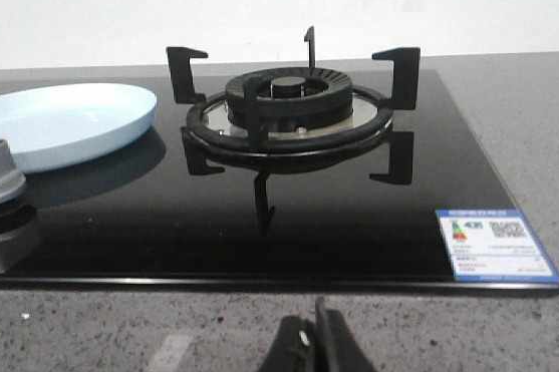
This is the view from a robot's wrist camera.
how far forward must the claw go to be level with the plate near <62, 125> -> 34.5 cm
How far does the plate near <62, 125> sit to either side of the jaws? -> left by 22.1 cm
